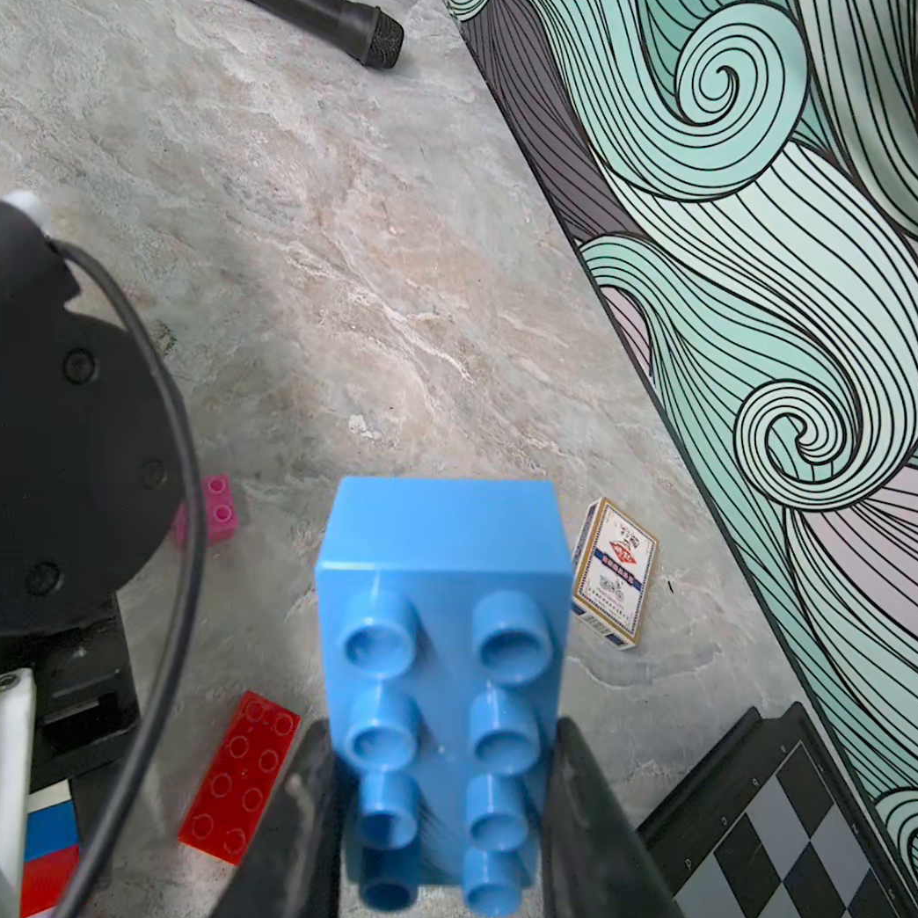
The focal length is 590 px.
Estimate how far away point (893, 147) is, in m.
0.434
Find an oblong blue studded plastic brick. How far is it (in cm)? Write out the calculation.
Pixel: (507, 622)
Endpoints: (496, 591), (524, 682)
Apparent span = √((524 - 496)² + (682 - 591)²) = 95 px
Actual span ≈ 1.2 cm
Distance = focal length × actual span / apparent span = 590 × 1.2 / 95 = 7.5 cm
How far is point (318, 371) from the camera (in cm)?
42.5
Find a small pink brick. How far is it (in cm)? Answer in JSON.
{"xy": [226, 516], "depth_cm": 33.7}
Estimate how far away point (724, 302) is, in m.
0.551
